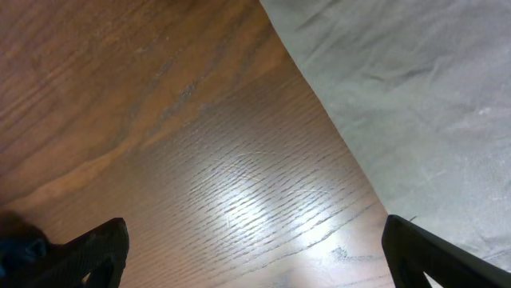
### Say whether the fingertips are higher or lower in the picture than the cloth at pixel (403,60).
In the picture, the fingertips appear lower than the cloth at pixel (403,60).

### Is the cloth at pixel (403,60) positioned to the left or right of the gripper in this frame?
Right, judging by the image.

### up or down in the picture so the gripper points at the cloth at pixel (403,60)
Shift up, then it points at the cloth at pixel (403,60).

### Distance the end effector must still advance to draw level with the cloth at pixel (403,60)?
That'd be 130 mm.

